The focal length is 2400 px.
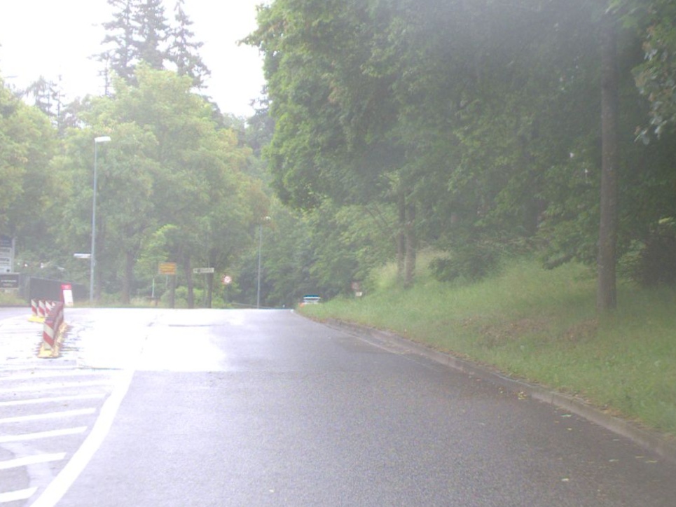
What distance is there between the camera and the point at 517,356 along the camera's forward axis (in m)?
25.9

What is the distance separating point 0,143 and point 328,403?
55660 mm

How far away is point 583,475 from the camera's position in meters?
14.6

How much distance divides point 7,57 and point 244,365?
50.4 metres

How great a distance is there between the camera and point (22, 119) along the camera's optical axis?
7622 cm

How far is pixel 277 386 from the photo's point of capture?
2257 cm

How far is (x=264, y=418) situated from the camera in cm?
1850

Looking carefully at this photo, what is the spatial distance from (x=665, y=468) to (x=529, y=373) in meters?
9.32

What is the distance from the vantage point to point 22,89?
75.8 metres

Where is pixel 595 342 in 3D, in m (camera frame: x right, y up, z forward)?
(2.83, -0.97, 26.33)

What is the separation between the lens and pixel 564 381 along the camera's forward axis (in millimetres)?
22459

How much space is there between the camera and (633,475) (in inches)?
579

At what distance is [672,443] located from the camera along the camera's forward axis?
52.8 feet

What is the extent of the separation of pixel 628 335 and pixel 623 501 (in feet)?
42.2

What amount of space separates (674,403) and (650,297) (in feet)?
47.1

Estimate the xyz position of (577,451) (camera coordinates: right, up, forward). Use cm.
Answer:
(160, -132, 1605)

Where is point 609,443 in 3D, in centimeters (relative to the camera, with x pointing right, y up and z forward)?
(190, -132, 1675)
